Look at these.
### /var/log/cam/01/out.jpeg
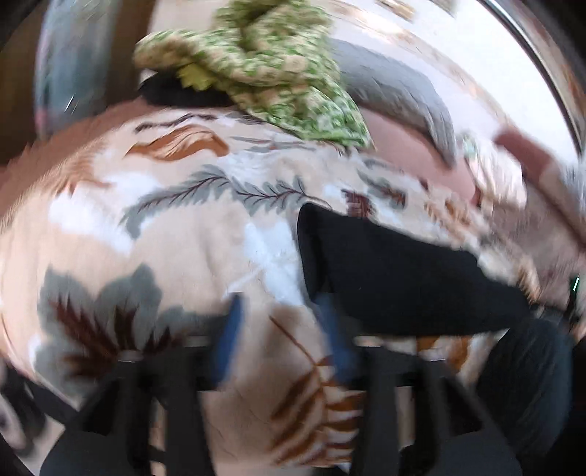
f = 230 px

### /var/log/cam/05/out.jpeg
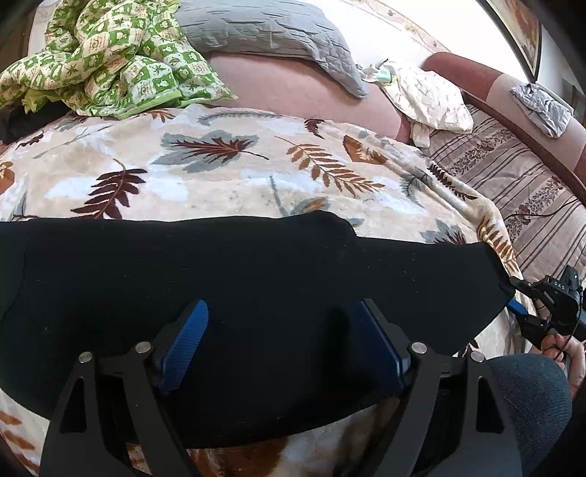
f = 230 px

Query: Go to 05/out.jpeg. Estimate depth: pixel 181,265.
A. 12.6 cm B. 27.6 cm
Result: A
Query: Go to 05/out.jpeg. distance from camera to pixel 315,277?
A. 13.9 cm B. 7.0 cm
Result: A
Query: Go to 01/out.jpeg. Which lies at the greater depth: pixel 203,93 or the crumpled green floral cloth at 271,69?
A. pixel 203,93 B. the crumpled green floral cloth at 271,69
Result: A
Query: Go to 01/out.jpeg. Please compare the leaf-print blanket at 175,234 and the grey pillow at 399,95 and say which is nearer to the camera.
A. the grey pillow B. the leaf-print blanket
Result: B
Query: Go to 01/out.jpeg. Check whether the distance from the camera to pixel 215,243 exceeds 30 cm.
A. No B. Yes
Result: A
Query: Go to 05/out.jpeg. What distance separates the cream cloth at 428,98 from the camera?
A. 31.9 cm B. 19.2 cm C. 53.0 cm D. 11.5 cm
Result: C
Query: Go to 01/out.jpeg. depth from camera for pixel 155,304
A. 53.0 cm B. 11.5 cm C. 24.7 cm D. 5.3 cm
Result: B
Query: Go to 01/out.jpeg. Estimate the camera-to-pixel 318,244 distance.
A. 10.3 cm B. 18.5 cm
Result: B
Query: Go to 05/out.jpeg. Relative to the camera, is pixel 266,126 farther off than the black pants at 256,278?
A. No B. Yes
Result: B
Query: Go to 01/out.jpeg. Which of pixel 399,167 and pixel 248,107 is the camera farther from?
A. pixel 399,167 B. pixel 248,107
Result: A
